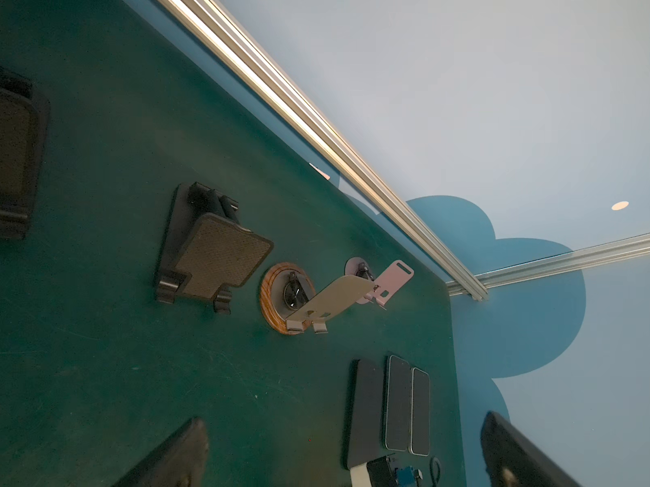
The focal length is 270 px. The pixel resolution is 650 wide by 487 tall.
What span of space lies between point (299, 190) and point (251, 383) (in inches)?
10.70

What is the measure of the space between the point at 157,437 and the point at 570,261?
0.875 metres

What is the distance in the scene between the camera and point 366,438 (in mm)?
394

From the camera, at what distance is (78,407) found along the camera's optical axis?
8.17 inches

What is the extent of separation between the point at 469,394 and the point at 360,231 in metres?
0.531

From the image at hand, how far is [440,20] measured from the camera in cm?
31.5

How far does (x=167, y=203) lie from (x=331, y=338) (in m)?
0.266

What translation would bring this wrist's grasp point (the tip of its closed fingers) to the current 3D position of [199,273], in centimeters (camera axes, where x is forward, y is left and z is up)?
(16.5, 11.8, 3.3)

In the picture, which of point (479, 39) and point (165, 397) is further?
point (479, 39)

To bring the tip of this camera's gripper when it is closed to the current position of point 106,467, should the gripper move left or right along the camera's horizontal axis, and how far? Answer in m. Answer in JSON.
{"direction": "left", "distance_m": 0.172}

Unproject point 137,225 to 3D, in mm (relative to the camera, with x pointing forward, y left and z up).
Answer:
(275, 177, 14)

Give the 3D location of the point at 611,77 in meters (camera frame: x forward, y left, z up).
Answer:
(0.334, -0.356, 0.192)

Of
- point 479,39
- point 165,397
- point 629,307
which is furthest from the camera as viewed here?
point 629,307

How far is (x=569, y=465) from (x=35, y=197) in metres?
0.930

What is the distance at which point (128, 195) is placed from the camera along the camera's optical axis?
10.94 inches

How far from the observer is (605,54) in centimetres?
31.7

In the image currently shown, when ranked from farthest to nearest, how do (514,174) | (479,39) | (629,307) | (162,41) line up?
1. (629,307)
2. (514,174)
3. (162,41)
4. (479,39)

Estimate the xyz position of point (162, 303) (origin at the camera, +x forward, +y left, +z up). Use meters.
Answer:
(0.268, 0.153, -0.055)

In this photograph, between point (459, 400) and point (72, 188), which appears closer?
point (72, 188)

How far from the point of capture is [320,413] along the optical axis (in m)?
0.353

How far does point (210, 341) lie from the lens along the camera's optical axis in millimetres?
287

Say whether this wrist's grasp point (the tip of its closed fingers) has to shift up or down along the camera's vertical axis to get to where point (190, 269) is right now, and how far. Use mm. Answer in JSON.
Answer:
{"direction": "up", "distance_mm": 37}

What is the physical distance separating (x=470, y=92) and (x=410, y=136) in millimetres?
95

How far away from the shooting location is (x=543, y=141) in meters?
0.413

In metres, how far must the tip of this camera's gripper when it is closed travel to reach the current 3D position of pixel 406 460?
0.493

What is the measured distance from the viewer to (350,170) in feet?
1.470
